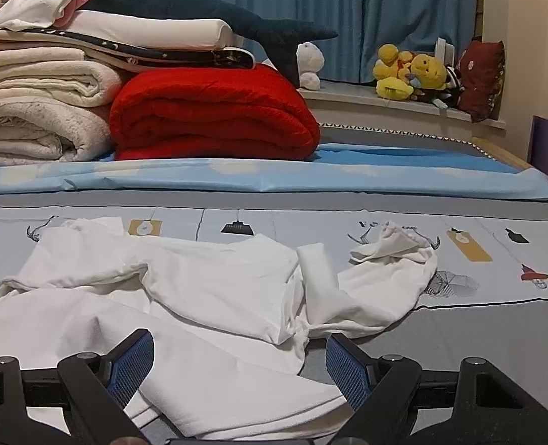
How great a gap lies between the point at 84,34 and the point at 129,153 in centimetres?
40.4

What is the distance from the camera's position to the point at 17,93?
876 mm

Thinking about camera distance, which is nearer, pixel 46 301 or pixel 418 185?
pixel 46 301

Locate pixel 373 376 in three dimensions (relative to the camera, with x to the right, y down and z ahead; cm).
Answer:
(2.7, 3.9, 9.0)

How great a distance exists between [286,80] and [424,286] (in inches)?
31.81

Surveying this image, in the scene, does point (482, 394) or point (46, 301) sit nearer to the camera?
point (482, 394)

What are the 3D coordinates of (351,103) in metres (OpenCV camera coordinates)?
(0.322, -0.486, 1.471)

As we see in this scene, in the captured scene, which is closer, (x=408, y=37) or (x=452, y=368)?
(x=452, y=368)

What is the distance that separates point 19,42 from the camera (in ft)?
2.84

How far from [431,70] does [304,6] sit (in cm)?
86.0

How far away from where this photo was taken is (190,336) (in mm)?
370

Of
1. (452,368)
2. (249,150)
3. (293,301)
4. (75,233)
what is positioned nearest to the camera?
(452,368)

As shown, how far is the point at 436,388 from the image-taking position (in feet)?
0.26

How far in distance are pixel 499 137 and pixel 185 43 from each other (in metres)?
1.39

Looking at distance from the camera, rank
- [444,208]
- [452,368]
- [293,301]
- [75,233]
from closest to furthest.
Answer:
[452,368], [293,301], [75,233], [444,208]

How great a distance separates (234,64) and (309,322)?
2.740 feet

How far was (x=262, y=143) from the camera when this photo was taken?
39.46 inches

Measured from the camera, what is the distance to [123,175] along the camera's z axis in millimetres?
844

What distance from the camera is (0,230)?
60.7 cm

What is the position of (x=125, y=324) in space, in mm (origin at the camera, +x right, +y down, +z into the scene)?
(-150, 103, 354)

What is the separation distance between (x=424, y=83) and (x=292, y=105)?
34.42 inches

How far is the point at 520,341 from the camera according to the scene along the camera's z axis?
422mm

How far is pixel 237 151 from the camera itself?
1.01 metres
